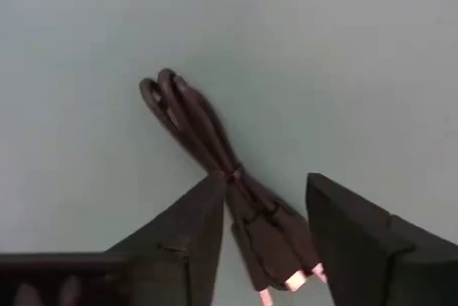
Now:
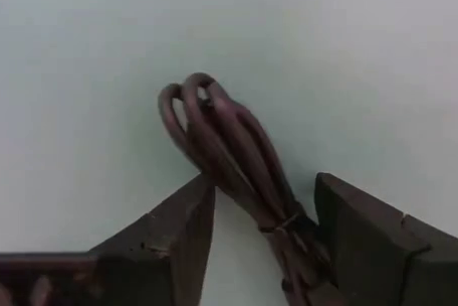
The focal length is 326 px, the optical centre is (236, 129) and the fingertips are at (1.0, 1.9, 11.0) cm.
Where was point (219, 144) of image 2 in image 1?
[183, 117]
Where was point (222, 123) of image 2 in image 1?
[183, 98]
